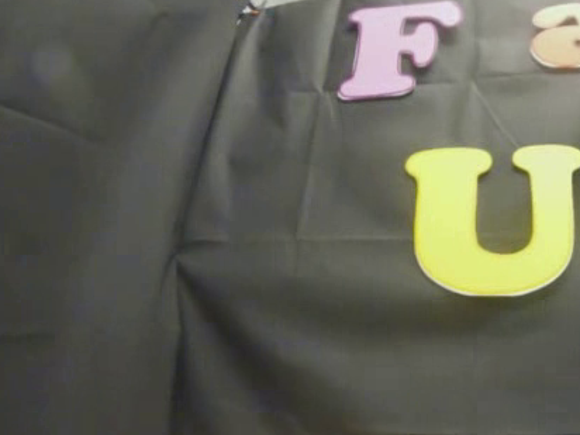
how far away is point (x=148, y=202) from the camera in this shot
95.3 centimetres.

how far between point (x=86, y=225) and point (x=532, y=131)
93.8 centimetres.

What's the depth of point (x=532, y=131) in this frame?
84.7 centimetres.

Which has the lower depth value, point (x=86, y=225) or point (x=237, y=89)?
Point (x=86, y=225).

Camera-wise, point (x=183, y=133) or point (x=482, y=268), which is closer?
Point (x=482, y=268).

